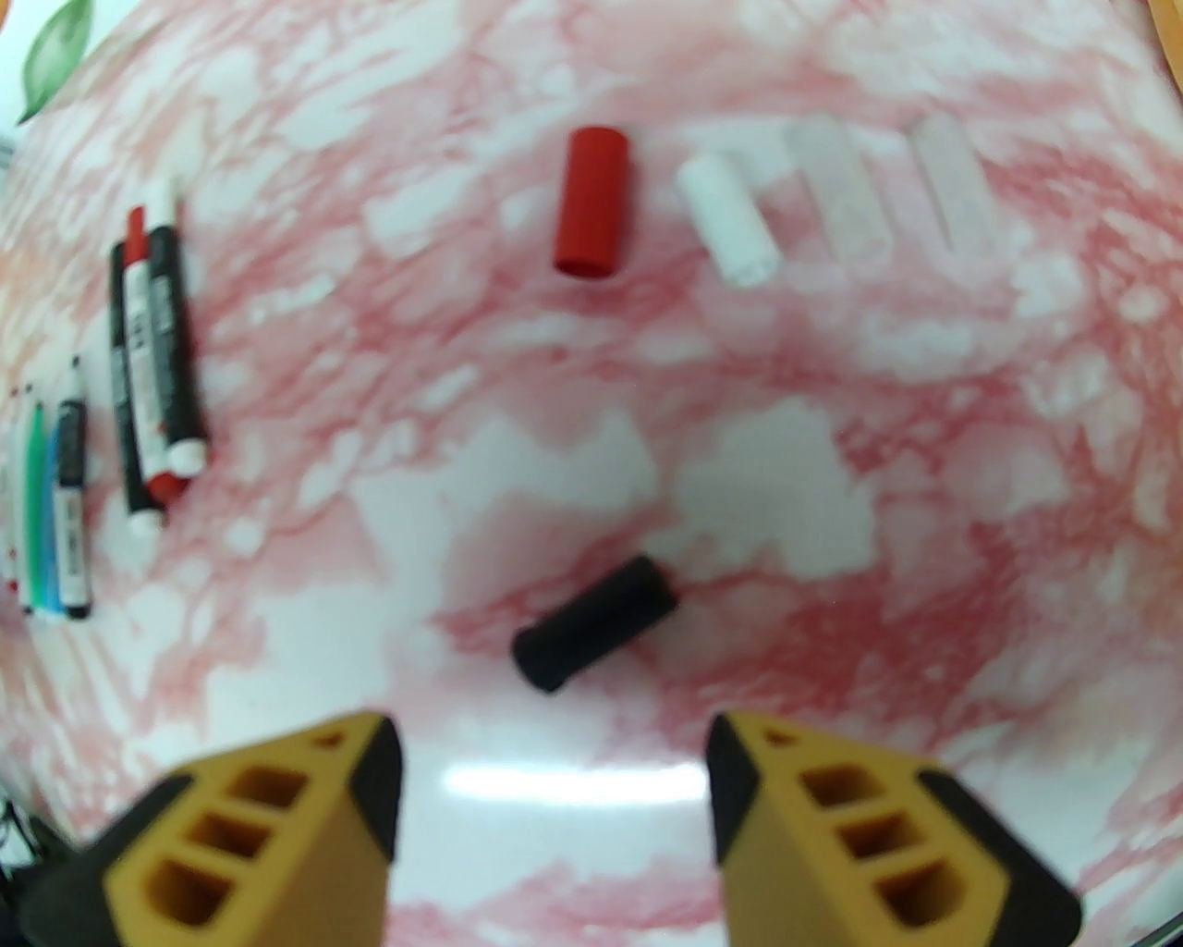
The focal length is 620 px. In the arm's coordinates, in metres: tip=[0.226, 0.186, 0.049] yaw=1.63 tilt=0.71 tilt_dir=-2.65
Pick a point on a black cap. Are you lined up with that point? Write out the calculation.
Black cap: pixel (630, 599)
Where the gripper would land if lowered vertically: (639, 685)
Error right in the image ~ 0.000 m
Error up in the image ~ 0.022 m
Image right, in the arm's axes = (cos(yaw), sin(yaw)) = (cos(1.63), sin(1.63)) = (-0.059, 0.998)
Image up, in the arm's axes = (-sin(yaw), cos(yaw)) = (-0.998, -0.059)
Move = error right * image right + error up * image up = 0.000 * (-0.059, 0.998) + 0.022 * (-0.998, -0.059) = (-0.022, -0.001) m
Goal = tip + move = (0.226, 0.186) + (-0.022, -0.001) = (0.204, 0.185) m
Length of the move = sqrt((-0.022)**2 + (-0.001)**2) = 0.022 m
Lined up (within 0.02 m)? 0.022 >= 0.02, so no
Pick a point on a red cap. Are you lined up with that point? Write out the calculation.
Red cap: pixel (589, 238)
Where the gripper would land if lowered vertically: (639, 685)
Error right in the image ~ -0.006 m
Error up in the image ~ 0.105 m
Image right, in the arm's axes = (cos(yaw), sin(yaw)) = (cos(1.63), sin(1.63)) = (-0.059, 0.998)
Image up, in the arm's axes = (-sin(yaw), cos(yaw)) = (-0.998, -0.059)
Move = error right * image right + error up * image up = -0.006 * (-0.059, 0.998) + 0.105 * (-0.998, -0.059) = (-0.104, -0.012) m
Goal = tip + move = (0.226, 0.186) + (-0.104, -0.012) = (0.122, 0.174) m
Length of the move = sqrt((-0.104)**2 + (-0.012)**2) = 0.105 m
Lined up (within 0.02 m)? 0.105 >= 0.02, so no
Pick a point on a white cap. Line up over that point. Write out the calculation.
White cap: pixel (725, 215)
Where the gripper would land if lowered vertically: (639, 685)
Error right in the image ~ 0.026 m
Error up in the image ~ 0.106 m
Image right, in the arm's axes = (cos(yaw), sin(yaw)) = (cos(1.63), sin(1.63)) = (-0.059, 0.998)
Image up, in the arm's axes = (-sin(yaw), cos(yaw)) = (-0.998, -0.059)
Move = error right * image right + error up * image up = 0.026 * (-0.059, 0.998) + 0.106 * (-0.998, -0.059) = (-0.107, 0.020) m
Goal = tip + move = (0.226, 0.186) + (-0.107, 0.020) = (0.119, 0.206) m
Length of the move = sqrt((-0.107)**2 + 0.020**2) = 0.109 m
Lined up before the move (within 0.02 m)? 0.109 >= 0.02, so no
